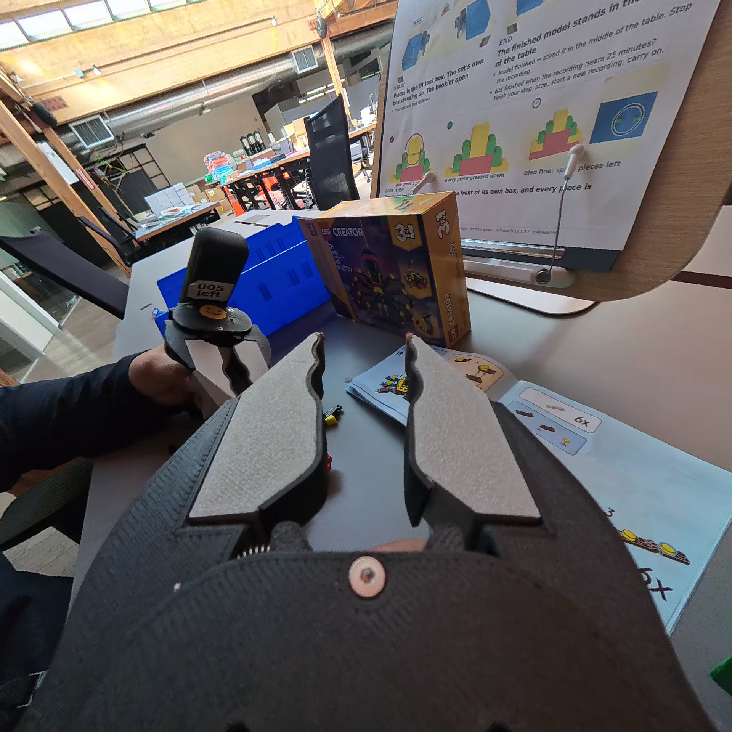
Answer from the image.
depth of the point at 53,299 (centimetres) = 490.6
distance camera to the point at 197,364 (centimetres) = 26.0
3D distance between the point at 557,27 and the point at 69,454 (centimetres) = 64.0
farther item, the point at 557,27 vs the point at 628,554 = point at 557,27
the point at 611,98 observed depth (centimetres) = 20.9
